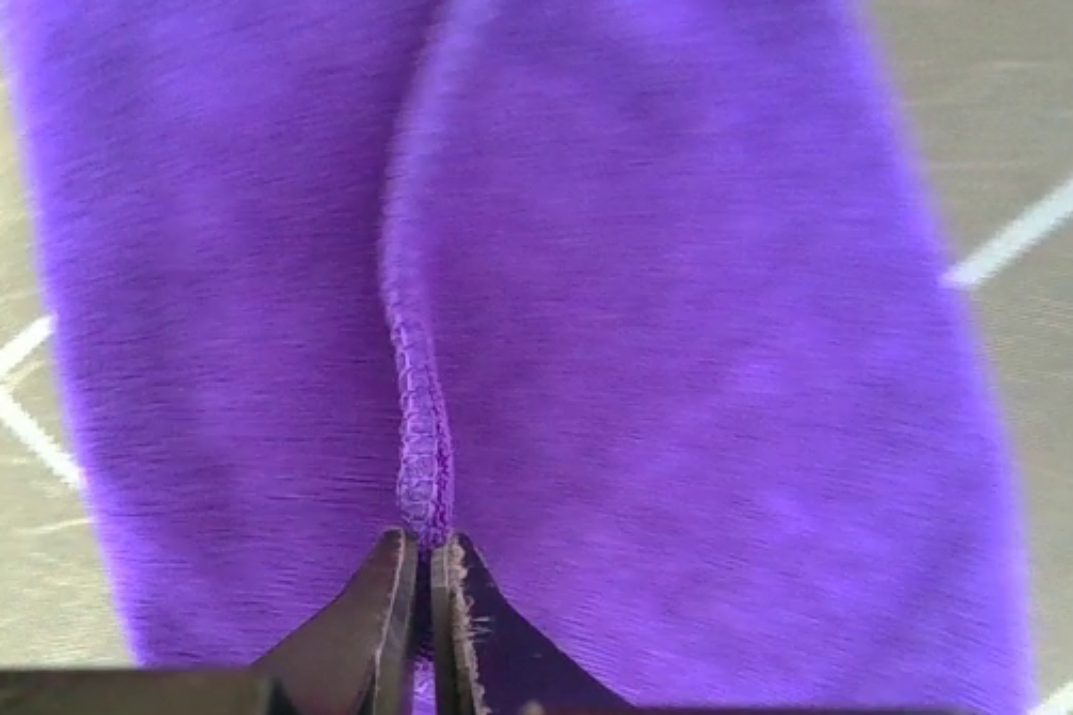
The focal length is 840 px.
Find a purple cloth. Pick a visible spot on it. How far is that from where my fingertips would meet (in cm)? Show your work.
Where the fingertips would meet: pixel (422, 550), depth ≈ 14.9 cm
Purple cloth: pixel (598, 178), depth ≈ 14.4 cm
Ahead = object depth - fingertip depth = 14.4 - 14.9 = -0.5 cm
Right of the fingertips ≈ 3.0 cm
Down from the fingertips ≈ -6.5 cm
Distance = sqrt(ahead^2 + right^2 + down^2) = sqrt((-0.5)^2 + 3.0^2 + (-6.5)^2) = 7.2 cm
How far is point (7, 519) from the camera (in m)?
0.157
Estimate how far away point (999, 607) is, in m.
0.166
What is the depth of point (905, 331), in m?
0.156
